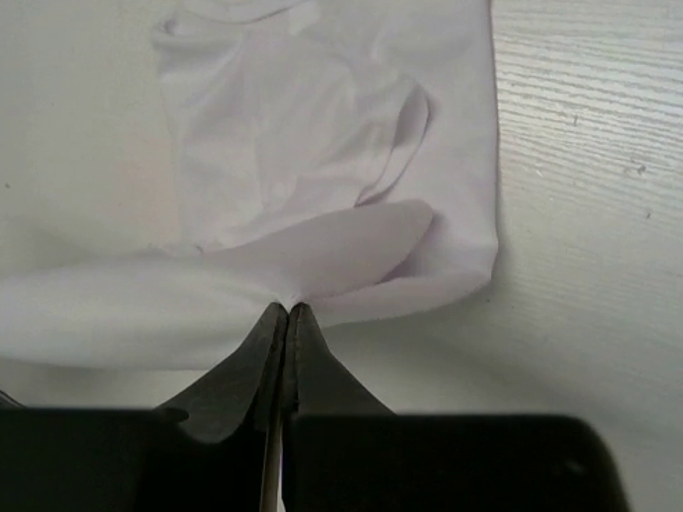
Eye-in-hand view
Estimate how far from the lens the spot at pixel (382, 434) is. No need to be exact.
Looks like 33 mm.

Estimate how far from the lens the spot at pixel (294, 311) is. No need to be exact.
Looks like 134 mm.

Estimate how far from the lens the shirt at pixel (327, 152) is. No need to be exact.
Looks like 341 mm.

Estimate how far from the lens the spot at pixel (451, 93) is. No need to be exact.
Looks like 314 mm.

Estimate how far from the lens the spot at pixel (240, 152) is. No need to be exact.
Looks like 379 mm.

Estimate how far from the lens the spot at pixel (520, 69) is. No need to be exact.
Looks like 297 mm.

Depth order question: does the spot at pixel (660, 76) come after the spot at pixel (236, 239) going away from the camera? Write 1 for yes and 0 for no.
0

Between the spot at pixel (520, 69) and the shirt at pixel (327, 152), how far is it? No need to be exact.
That's roughly 120 mm.

